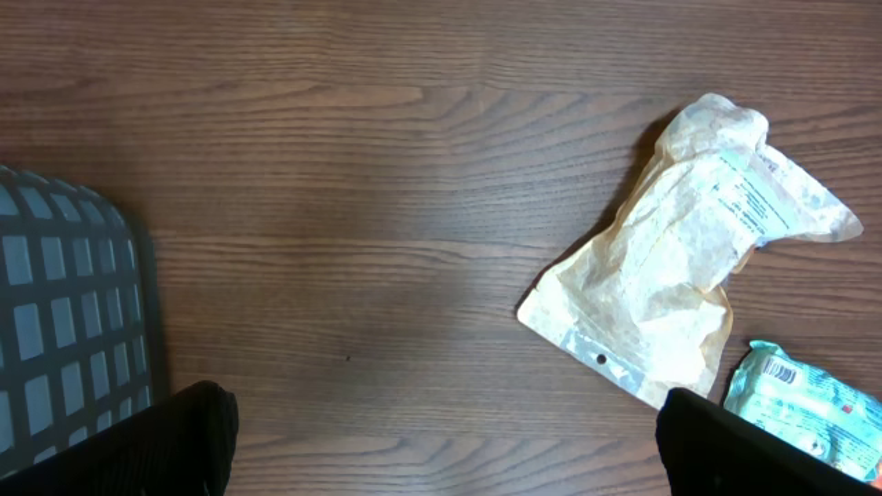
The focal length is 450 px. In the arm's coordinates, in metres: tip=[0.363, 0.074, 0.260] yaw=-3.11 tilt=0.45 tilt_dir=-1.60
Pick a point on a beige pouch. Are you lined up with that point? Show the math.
Beige pouch: at (626, 305)
Spot straight below the gripper: (431, 287)
Error right in the picture ~ 0.144 m
Error up in the picture ~ -0.009 m
Picture right, in the arm's axes = (cos(yaw), sin(yaw)) = (cos(-3.11), sin(-3.11)) = (-1.000, -0.032)
Picture up, in the arm's axes = (-sin(yaw), cos(yaw)) = (0.032, -1.000)
Move = error right * picture right + error up * picture up = 0.144 * (-1.000, -0.032) + (-0.009) * (0.032, -1.000) = (-0.144, 0.004) m
New position = tip + move = (0.363, 0.074) + (-0.144, 0.004) = (0.219, 0.078) m
Length of the move = sqrt((-0.144)**2 + 0.004**2) = 0.144 m
Lined up (within 0.02 m)? 0.144 >= 0.02, so no
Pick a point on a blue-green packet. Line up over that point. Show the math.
Blue-green packet: at (788, 397)
Spot straight below the gripper: (431, 287)
Error right in the picture ~ 0.282 m
Error up in the picture ~ -0.082 m
Picture right, in the arm's axes = (cos(yaw), sin(yaw)) = (cos(-3.11), sin(-3.11)) = (-1.000, -0.032)
Picture up, in the arm's axes = (-sin(yaw), cos(yaw)) = (0.032, -1.000)
Move = error right * picture right + error up * picture up = 0.282 * (-1.000, -0.032) + (-0.082) * (0.032, -1.000) = (-0.285, 0.073) m
New position = tip + move = (0.363, 0.074) + (-0.285, 0.073) = (0.078, 0.147) m
Length of the move = sqrt((-0.285)**2 + 0.073**2) = 0.294 m
Already lined up (within 0.02 m)? 0.294 >= 0.02, so no
